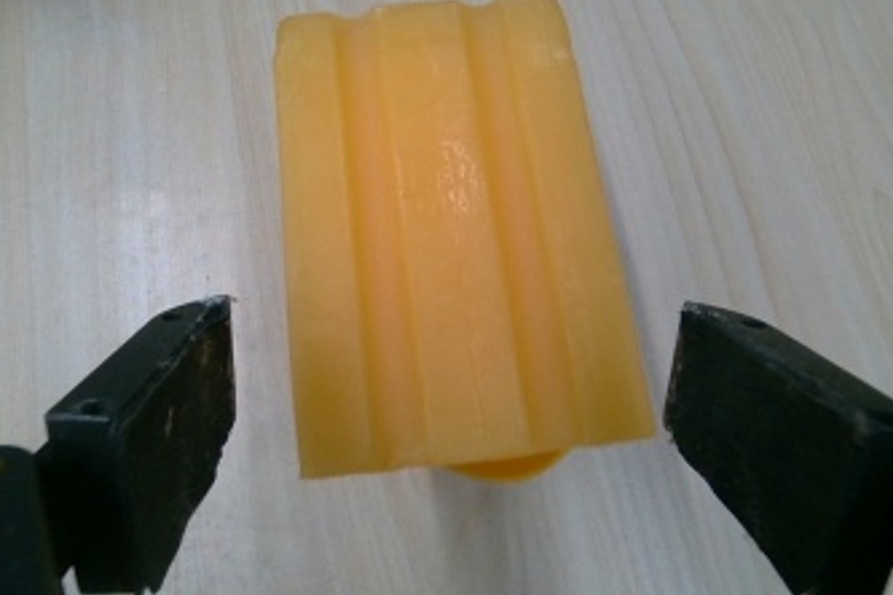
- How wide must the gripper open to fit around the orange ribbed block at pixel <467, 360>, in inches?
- Approx. 2.7 inches
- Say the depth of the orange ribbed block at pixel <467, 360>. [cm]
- Approx. 11.9 centimeters
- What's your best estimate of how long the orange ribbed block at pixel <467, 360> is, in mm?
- Approx. 113 millimeters
